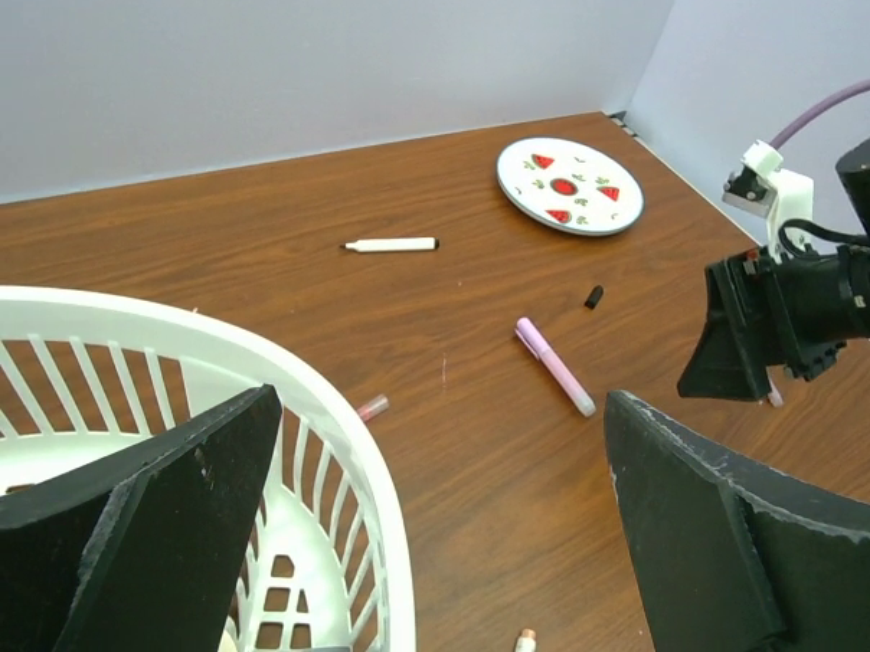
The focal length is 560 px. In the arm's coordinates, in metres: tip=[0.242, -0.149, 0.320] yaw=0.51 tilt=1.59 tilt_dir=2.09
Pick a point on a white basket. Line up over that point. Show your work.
White basket: at (104, 341)
Where the gripper would land: (394, 583)
Offset right in the image ≈ -0.188 m
Offset up in the image ≈ 0.136 m
Image right, in the arm's axes = (cos(yaw), sin(yaw)) = (cos(0.51), sin(0.51)) = (0.873, 0.488)
Image up, in the arm's axes = (-sin(yaw), cos(yaw)) = (-0.488, 0.873)
Move = offset right × image right + offset up × image up = -0.188 × (0.873, 0.488) + 0.136 × (-0.488, 0.873) = (-0.230, 0.027) m
Goal = tip + move = (0.242, -0.149) + (-0.230, 0.027) = (0.012, -0.122) m
Distance to move = √((-0.230)² + 0.027²) = 0.232 m
Lined up before moving (within 0.02 m)? 0.232 ≥ 0.02, so no
